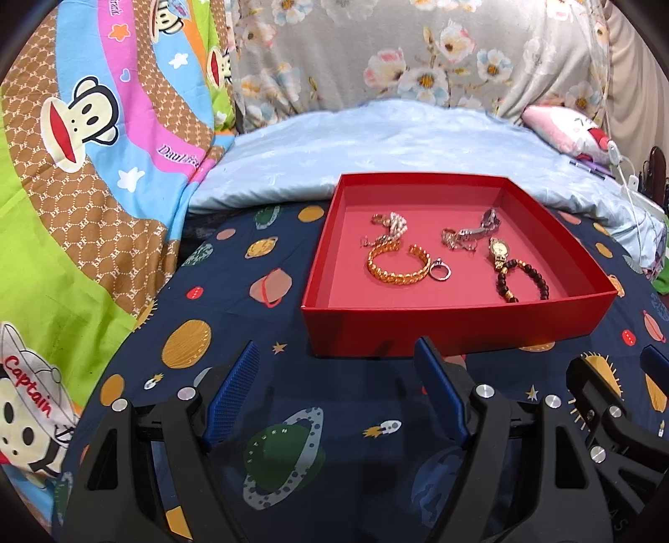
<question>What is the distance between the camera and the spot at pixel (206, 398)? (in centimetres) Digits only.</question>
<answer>7.1</answer>
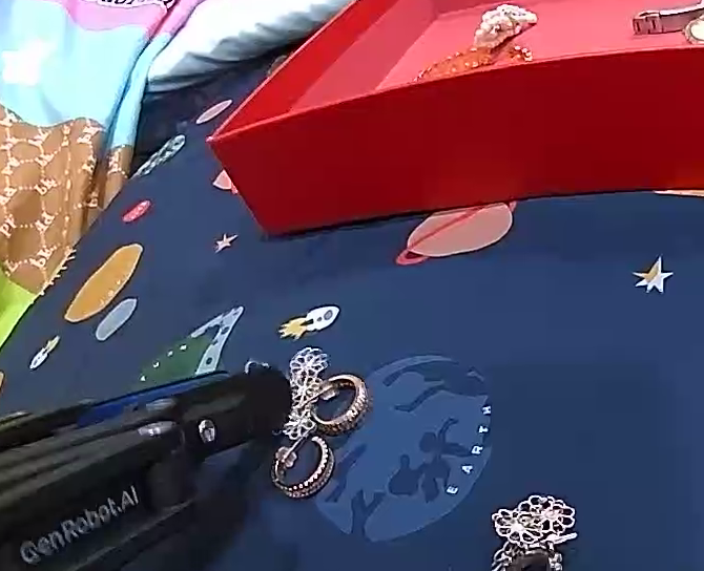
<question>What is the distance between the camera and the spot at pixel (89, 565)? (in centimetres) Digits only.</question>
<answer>8.8</answer>
